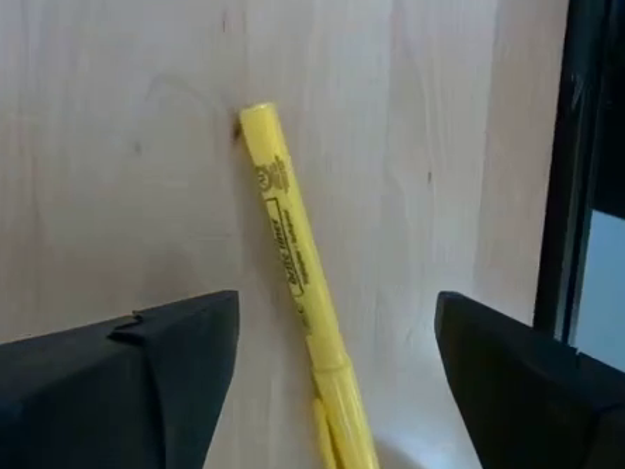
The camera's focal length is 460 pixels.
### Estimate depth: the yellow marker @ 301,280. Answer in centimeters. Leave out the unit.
11.7

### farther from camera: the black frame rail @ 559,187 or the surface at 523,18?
black frame rail @ 559,187

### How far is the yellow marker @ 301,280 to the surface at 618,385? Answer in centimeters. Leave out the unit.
6.9

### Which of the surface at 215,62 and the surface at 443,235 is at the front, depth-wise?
surface at 215,62

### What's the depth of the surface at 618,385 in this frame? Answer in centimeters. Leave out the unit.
6.6

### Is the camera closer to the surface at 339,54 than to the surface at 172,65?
No

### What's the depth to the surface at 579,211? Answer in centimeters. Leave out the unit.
20.0

